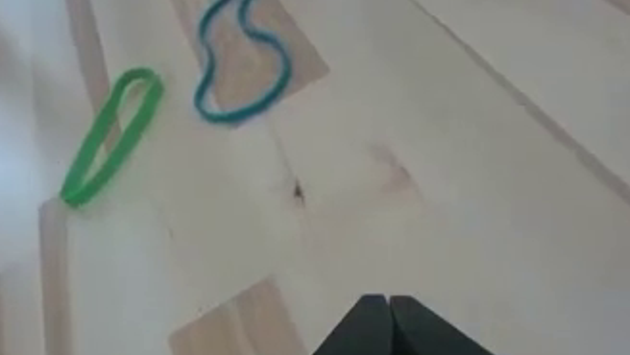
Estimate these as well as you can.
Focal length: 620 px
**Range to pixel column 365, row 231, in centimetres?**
18.8 cm

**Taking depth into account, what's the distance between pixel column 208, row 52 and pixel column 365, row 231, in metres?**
0.141 m

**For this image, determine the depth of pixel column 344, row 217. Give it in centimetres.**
19.5 cm

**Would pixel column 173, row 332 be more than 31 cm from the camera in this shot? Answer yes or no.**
no

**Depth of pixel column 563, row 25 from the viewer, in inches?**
8.3 in

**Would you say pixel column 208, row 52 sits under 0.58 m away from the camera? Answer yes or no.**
yes

